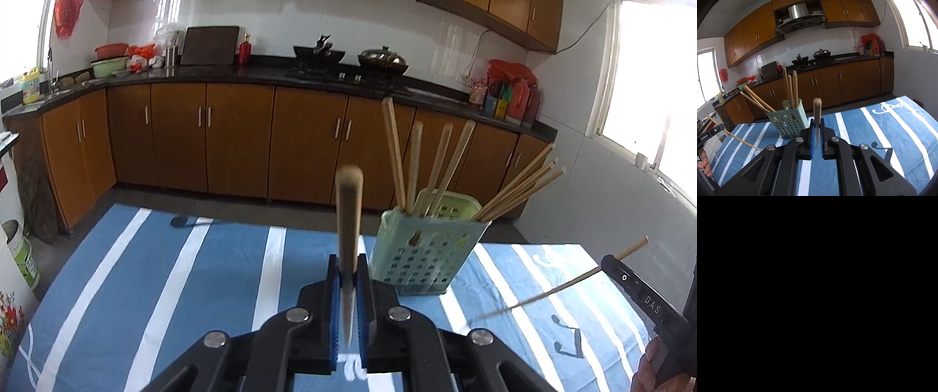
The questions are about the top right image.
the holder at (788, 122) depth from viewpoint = 31.5 centimeters.
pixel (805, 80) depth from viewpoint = 143.5 centimeters.
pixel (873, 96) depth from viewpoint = 162.6 centimeters.
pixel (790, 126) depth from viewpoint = 32.3 centimeters.
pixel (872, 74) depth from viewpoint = 135.8 centimeters.
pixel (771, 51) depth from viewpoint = 173.0 centimeters.
